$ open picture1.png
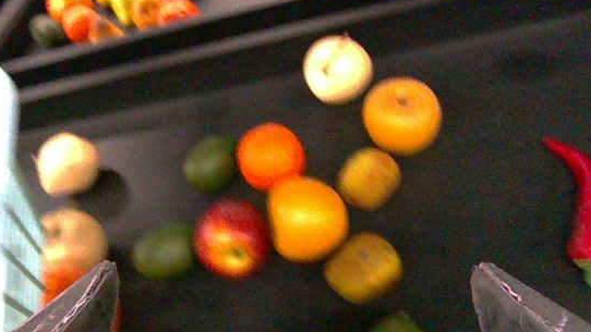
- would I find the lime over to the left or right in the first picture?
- Left
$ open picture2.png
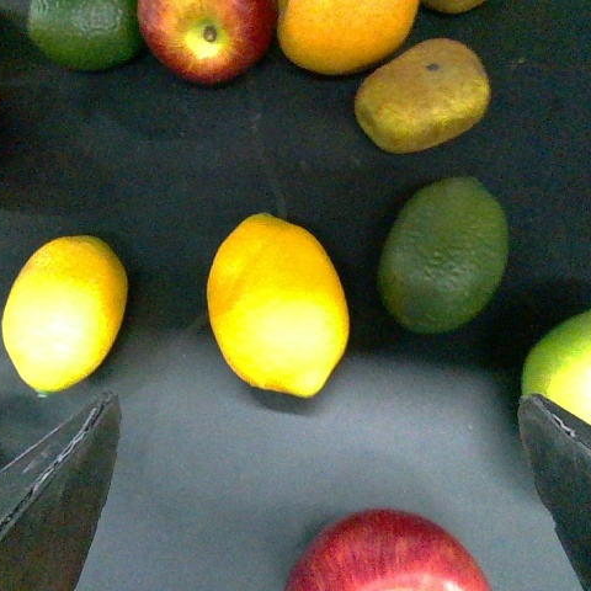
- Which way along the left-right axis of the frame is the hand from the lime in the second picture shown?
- Left
